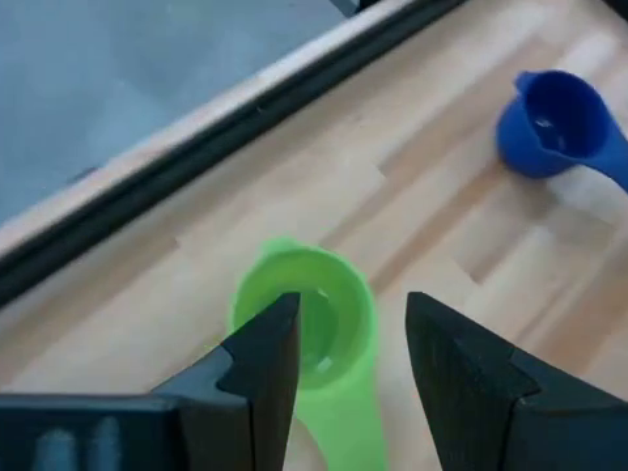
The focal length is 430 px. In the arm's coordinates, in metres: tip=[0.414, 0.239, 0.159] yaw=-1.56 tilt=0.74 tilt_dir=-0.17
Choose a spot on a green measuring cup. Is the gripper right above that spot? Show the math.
Green measuring cup: at (336, 403)
Spot straight below the gripper: (295, 369)
Error right in the image ≈ 0.017 m
Error up in the image ≈ -0.020 m
Image right, in the arm's axes = (cos(yaw), sin(yaw)) = (cos(-1.56), sin(-1.56)) = (0.011, -1.000)
Image up, in the arm's axes = (-sin(yaw), cos(yaw)) = (1.000, 0.011)
Move = error right · image right + error up · image up = 0.017 · (0.011, -1.000) + (-0.020) · (1.000, 0.011) = (-0.020, -0.017) m
Goal = tip + move = (0.414, 0.239) + (-0.020, -0.017) = (0.394, 0.222) m
Distance to move = √((-0.020)² + (-0.017)²) = 0.026 m
Lined up (within 0.02 m)? 0.026 ≥ 0.02, so no
